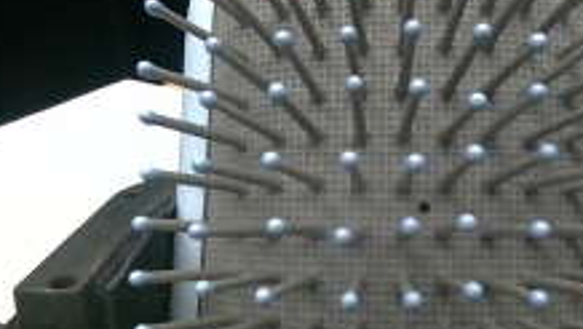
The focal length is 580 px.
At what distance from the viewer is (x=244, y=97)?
0.289ft

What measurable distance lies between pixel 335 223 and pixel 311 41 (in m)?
0.027

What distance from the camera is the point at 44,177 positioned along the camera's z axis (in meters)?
0.476

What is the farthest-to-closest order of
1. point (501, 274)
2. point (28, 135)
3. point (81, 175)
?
point (28, 135), point (81, 175), point (501, 274)

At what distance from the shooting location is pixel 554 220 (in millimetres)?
81

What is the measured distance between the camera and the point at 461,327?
81 millimetres

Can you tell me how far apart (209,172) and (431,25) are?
0.129ft

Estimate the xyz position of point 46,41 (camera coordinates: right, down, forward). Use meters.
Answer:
(-0.473, -0.239, 1.206)

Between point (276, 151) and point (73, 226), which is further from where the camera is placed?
point (73, 226)

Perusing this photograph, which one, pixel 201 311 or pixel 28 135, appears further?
pixel 28 135

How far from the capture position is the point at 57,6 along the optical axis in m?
1.213

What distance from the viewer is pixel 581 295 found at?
0.240ft

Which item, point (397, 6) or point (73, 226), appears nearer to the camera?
point (397, 6)

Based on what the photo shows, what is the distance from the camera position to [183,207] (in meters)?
0.085

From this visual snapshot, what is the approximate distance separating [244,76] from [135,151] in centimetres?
44.1

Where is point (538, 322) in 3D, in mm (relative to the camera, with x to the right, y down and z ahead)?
(35, 23, 79)

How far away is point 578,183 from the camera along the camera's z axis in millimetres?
78

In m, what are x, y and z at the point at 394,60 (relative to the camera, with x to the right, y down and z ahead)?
(0.015, -0.015, 0.086)

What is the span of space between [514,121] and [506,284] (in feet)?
0.080

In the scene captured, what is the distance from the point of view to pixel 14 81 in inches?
46.09

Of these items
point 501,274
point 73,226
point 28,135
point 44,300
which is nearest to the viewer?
point 44,300

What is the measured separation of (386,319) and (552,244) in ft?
0.087

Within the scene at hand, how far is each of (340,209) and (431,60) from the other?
0.086ft
